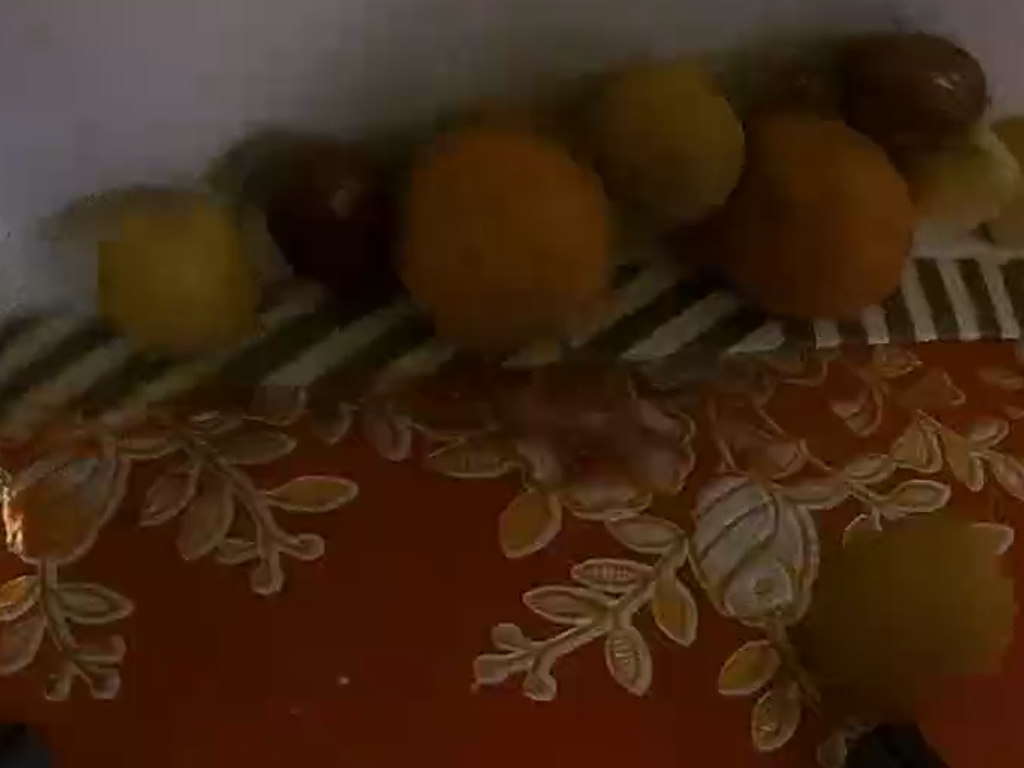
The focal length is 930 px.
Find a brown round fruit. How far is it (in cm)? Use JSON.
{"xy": [505, 231], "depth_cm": 12.6}
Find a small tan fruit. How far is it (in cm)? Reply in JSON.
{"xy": [664, 122], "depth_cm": 13.1}
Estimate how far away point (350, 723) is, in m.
0.117
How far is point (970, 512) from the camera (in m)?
0.136
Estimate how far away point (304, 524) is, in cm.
13.6
